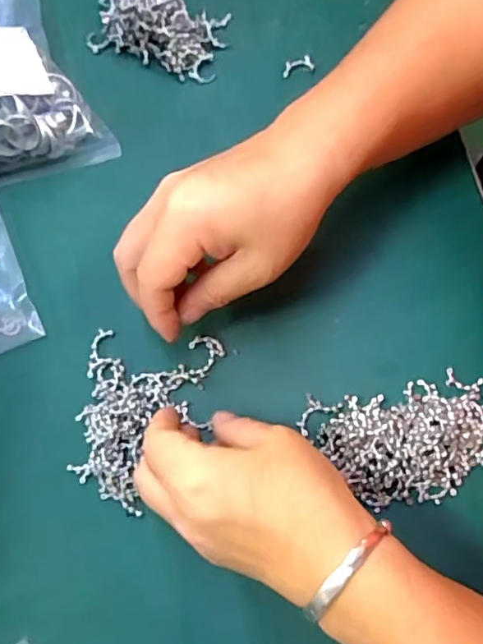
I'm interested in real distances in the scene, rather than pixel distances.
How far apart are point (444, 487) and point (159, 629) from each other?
17.7 centimetres

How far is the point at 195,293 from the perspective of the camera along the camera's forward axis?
0.29 meters

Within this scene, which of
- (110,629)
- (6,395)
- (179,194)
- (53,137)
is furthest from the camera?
(53,137)

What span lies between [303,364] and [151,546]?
138 mm

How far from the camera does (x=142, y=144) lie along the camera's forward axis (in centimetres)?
38.7

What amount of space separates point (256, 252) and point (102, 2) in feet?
0.90

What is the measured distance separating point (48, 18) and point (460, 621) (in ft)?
1.53

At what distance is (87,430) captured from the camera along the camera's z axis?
12.49 inches

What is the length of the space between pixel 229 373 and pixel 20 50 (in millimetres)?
250

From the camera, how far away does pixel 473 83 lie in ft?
0.96

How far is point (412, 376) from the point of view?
1.034ft

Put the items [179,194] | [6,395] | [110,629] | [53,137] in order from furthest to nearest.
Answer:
[53,137] → [6,395] → [110,629] → [179,194]

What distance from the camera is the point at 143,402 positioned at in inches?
12.56

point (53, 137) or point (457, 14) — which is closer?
point (457, 14)

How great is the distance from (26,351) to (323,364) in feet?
0.60

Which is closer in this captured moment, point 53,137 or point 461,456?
point 461,456

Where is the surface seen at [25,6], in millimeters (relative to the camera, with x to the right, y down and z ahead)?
(-135, -196, 378)

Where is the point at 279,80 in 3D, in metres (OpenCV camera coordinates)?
(0.028, -0.165, 0.398)

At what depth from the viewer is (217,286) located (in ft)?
0.93

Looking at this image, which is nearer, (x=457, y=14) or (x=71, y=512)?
(x=457, y=14)

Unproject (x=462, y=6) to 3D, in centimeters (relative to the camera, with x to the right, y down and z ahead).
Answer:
(10.9, -15.1, 27.8)

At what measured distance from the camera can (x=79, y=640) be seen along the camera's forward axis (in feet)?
0.94

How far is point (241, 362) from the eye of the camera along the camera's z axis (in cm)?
32.8
